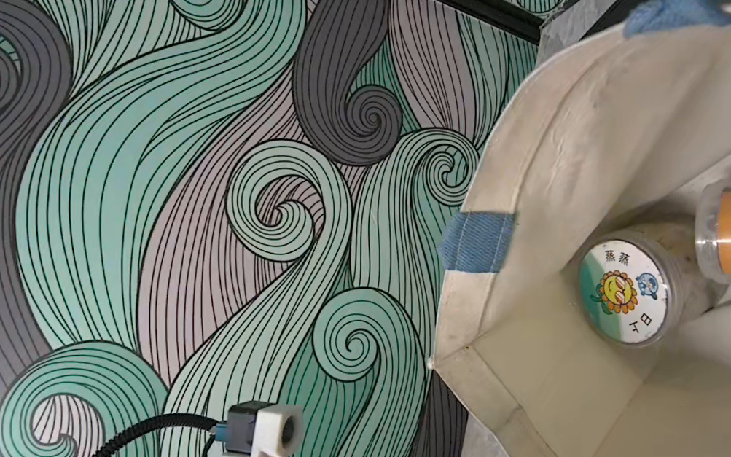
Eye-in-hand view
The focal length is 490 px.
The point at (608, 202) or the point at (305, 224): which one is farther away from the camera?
The point at (305, 224).

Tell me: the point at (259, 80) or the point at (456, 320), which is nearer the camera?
The point at (456, 320).

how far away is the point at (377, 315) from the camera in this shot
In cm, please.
77.7 cm.

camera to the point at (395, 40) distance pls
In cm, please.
79.8 cm.

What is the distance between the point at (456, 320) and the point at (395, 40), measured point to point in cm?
58.7 cm.

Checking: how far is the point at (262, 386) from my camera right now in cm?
73.0 cm.

